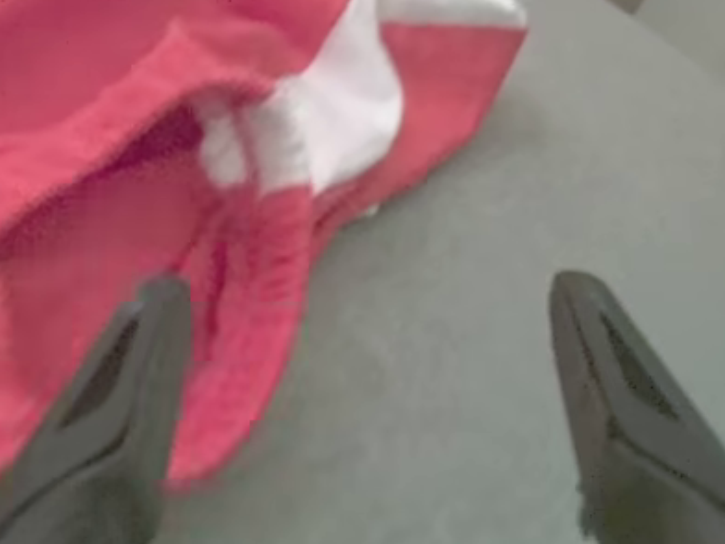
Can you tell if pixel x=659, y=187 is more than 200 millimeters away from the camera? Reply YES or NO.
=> YES
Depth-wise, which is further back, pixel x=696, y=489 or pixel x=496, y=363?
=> pixel x=496, y=363
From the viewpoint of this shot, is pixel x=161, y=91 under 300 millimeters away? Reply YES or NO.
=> YES
